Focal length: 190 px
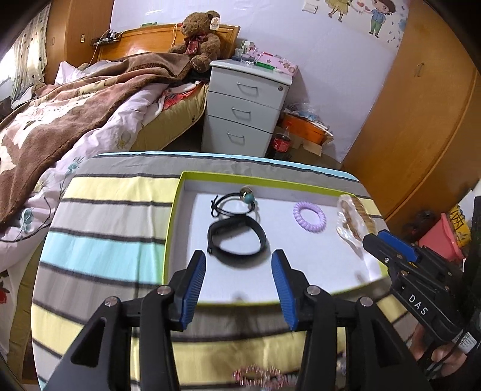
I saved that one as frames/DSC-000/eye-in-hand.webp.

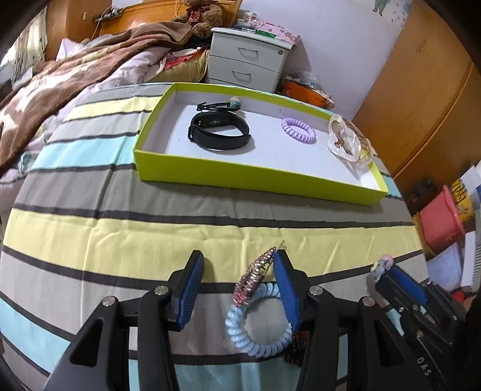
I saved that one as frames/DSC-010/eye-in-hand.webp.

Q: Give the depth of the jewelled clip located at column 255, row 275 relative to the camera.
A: approximately 11.6 cm
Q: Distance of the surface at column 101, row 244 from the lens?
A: approximately 10.9 cm
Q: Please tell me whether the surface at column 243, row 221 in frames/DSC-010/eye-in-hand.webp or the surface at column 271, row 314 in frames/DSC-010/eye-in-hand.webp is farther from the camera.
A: the surface at column 243, row 221 in frames/DSC-010/eye-in-hand.webp
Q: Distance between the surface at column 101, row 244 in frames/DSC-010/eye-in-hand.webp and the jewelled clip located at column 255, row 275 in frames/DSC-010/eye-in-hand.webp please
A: approximately 11.6 cm
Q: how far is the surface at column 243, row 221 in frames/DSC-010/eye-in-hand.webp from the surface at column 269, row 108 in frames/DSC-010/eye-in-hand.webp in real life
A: approximately 18.3 cm
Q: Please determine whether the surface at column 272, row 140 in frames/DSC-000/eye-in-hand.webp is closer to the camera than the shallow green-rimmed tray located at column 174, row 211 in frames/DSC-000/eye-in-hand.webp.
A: no
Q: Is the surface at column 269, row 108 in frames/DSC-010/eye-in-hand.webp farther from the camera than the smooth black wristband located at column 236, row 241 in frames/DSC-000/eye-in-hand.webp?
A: yes
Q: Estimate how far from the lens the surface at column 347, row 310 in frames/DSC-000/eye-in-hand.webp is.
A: approximately 6.5 cm
